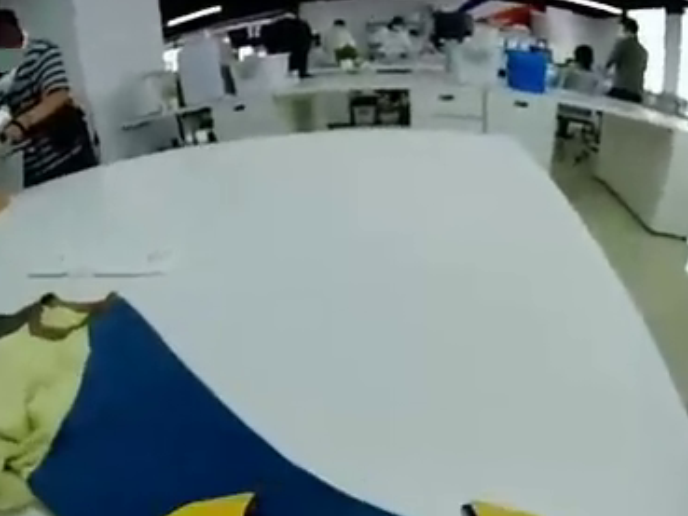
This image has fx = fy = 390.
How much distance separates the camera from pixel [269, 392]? 23.8 centimetres
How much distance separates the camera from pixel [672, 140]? 163.8 centimetres
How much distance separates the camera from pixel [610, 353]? 23.5 centimetres
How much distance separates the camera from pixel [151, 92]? 221.9 centimetres
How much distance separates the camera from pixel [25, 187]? 116.7 centimetres
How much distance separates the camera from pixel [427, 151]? 65.5 centimetres
